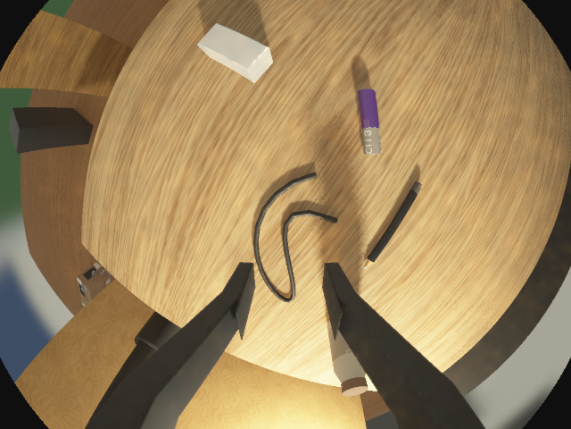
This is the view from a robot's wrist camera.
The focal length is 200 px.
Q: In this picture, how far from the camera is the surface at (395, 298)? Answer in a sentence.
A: The surface at (395, 298) has a depth from the camera of 0.241 meters.
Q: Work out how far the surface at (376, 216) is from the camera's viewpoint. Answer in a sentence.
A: The surface at (376, 216) lies at roughly 0.206 meters from the camera.
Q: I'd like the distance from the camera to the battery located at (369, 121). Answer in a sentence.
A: The battery located at (369, 121) appears at a camera distance of 0.161 meters.
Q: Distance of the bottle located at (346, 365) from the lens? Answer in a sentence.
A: The photo places the bottle located at (346, 365) at a depth of 0.172 meters.
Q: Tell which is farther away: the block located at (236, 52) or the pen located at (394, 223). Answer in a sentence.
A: Given the block located at (236, 52) and the pen located at (394, 223), the farther one from the lens is the pen.
